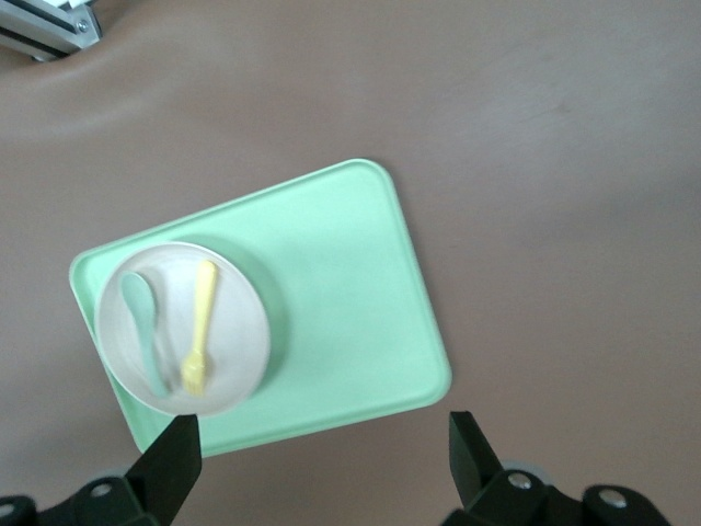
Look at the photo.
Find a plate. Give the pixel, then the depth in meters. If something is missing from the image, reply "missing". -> column 236, row 330, 0.465 meters
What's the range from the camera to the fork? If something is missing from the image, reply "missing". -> 0.467 meters
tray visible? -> yes
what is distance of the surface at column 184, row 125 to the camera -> 0.442 meters
